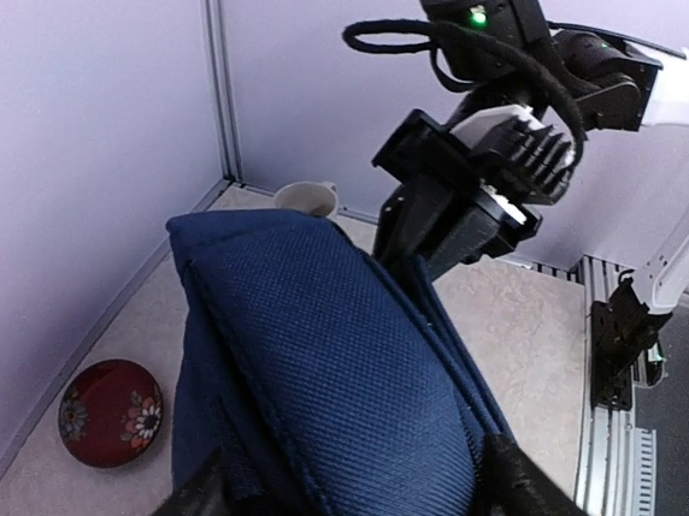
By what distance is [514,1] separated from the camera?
0.683ft

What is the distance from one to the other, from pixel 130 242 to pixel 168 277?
87 millimetres

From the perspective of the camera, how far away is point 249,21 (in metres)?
0.640

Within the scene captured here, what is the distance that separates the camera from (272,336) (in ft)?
0.298

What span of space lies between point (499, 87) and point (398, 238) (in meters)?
0.128

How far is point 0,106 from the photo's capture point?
349mm

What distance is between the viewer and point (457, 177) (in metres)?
0.214

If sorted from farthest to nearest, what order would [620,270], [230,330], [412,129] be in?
[620,270] > [412,129] > [230,330]

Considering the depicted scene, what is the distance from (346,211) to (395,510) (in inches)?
30.31

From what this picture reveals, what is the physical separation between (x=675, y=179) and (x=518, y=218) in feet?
1.863

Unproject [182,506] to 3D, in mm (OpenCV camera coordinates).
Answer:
(-29, 45, 64)

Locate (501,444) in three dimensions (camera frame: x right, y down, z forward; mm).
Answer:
(34, 42, 84)

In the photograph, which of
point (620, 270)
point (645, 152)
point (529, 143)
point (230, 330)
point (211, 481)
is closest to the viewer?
point (211, 481)

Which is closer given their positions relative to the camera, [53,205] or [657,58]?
[657,58]

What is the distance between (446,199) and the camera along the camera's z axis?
21.8 cm

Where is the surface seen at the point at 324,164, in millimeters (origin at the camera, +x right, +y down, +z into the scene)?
(-39, -180, 805)

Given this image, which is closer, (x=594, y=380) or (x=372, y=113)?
(x=594, y=380)

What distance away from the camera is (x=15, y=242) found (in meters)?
0.423

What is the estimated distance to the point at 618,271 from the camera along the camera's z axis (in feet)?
2.304

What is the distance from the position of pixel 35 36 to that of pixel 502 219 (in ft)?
1.721

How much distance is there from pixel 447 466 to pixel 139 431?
1.699 feet

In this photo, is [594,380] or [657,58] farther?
[594,380]

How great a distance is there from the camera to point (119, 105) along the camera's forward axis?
535 mm
